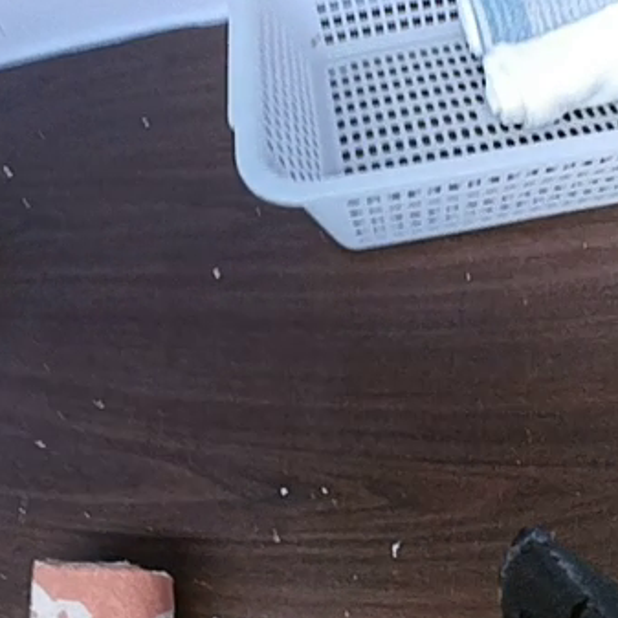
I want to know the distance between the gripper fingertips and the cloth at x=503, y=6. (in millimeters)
about 415 mm

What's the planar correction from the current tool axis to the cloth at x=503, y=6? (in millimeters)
right 192 mm, then up 86 mm

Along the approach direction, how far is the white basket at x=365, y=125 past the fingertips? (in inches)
about 14.4 in

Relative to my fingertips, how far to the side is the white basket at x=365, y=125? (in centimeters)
right 9.7 cm

